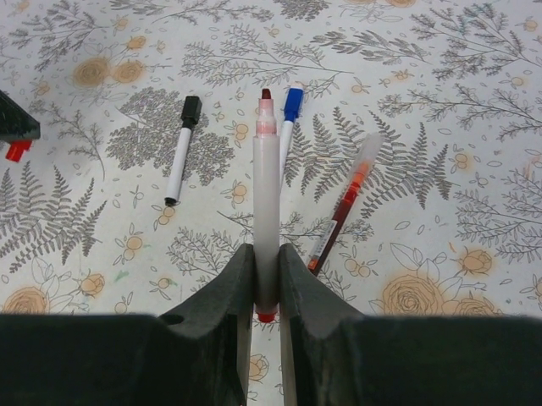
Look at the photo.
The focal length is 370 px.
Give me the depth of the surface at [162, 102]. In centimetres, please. 34.5 centimetres
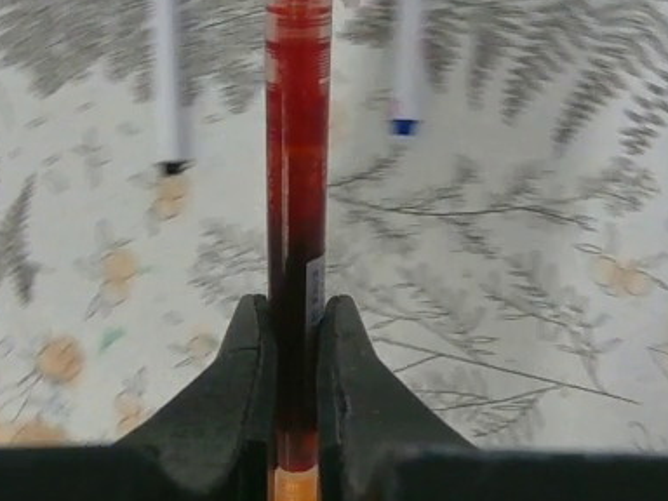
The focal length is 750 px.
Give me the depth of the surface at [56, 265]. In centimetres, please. 28.1 centimetres
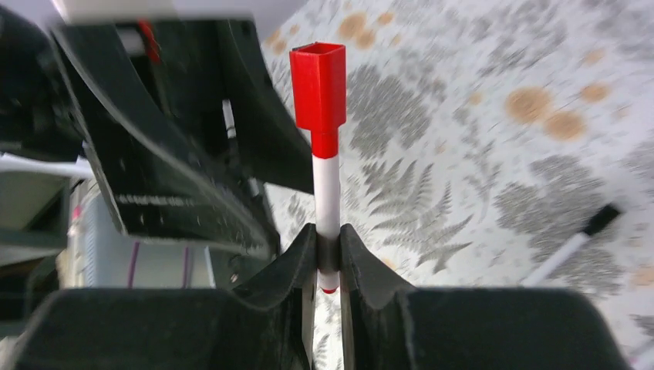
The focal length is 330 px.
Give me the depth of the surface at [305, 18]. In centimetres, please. 55.6 centimetres
